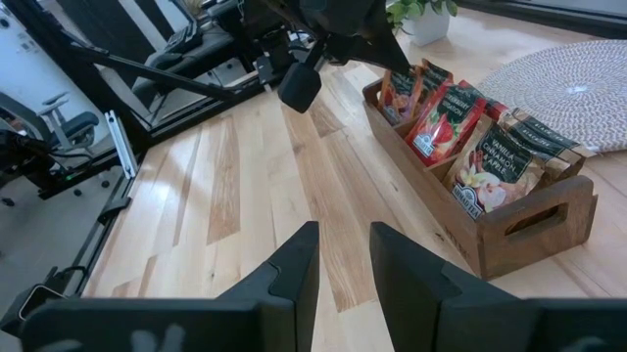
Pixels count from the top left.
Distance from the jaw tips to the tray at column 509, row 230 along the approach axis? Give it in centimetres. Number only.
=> 8.5
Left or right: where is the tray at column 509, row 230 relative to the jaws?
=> right
